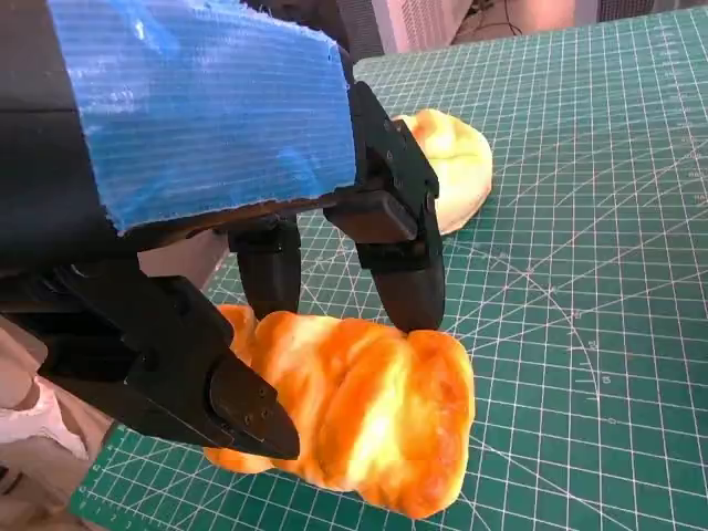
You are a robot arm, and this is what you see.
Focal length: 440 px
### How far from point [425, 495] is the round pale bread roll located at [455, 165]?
Approx. 157 mm.

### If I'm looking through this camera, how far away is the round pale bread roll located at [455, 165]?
Approx. 219 mm.

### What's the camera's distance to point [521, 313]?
Approx. 193 mm.

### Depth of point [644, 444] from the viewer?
Approx. 146 mm.

